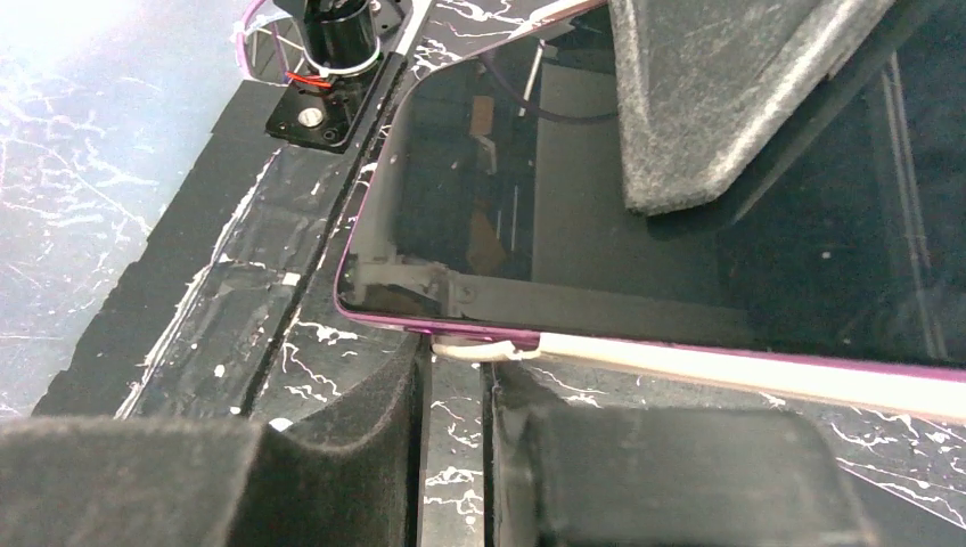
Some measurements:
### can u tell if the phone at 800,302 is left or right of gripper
Compared with the jaws, the phone at 800,302 is off to the right.

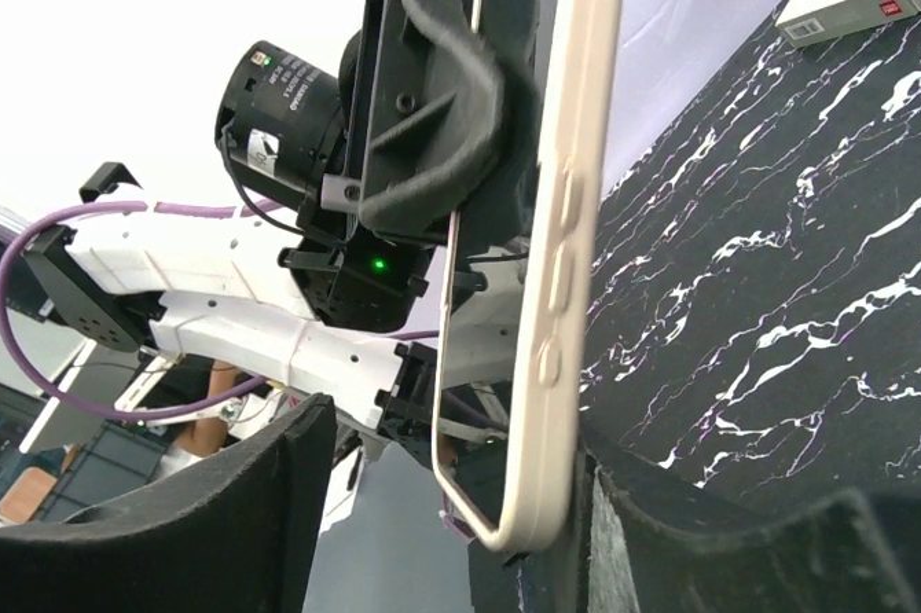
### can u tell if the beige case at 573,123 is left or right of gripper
Compared with the jaws, the beige case at 573,123 is off to the right.

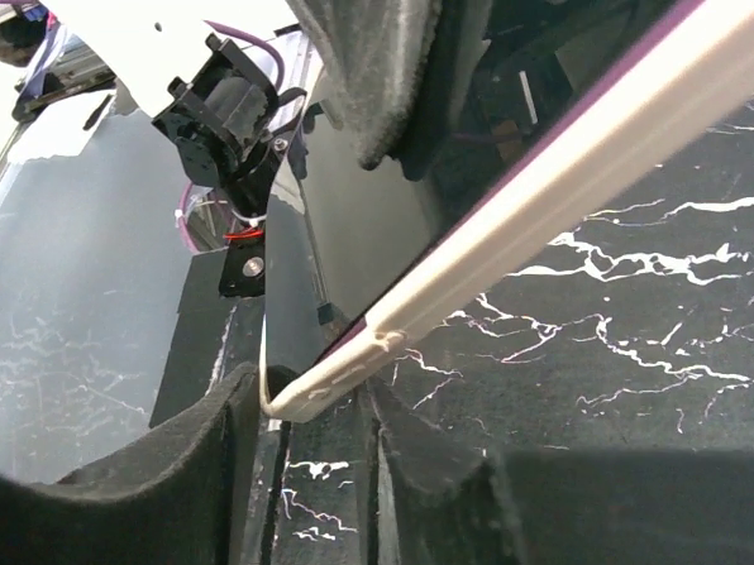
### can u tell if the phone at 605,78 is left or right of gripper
Compared with the jaws, the phone at 605,78 is off to the right.

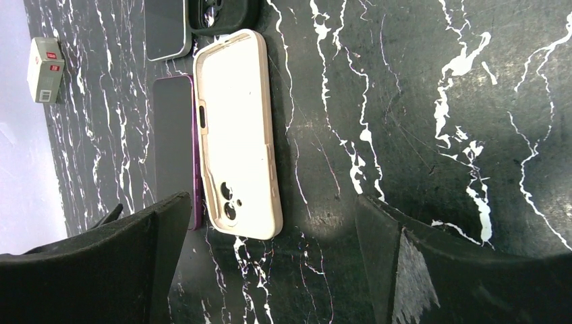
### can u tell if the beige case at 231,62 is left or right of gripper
Compared with the jaws, the beige case at 231,62 is off to the left.

